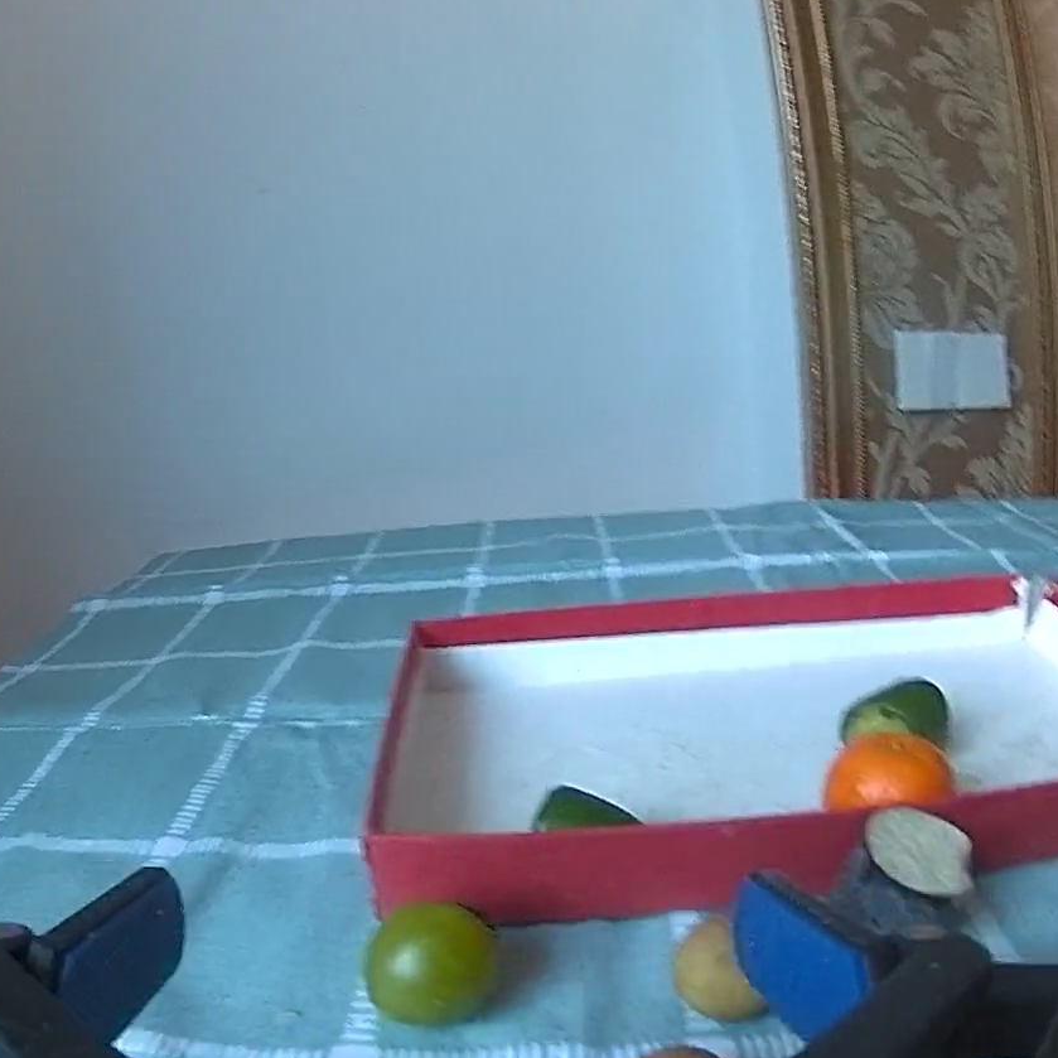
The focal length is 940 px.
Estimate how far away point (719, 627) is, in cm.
42.5
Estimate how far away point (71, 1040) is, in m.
0.075
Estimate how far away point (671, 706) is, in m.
0.393
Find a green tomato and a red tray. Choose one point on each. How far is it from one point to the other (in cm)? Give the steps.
Green tomato: pixel (431, 964), depth ≈ 22.3 cm
Red tray: pixel (813, 848), depth ≈ 24.9 cm
Offset across the image ≈ 10.9 cm
Depth offset = 24.9 − 22.3 = 2.6 cm
Straight-line distance = √(offset across the image² + depth offset²) = √(10.9² + 2.6²) = 11.2 cm
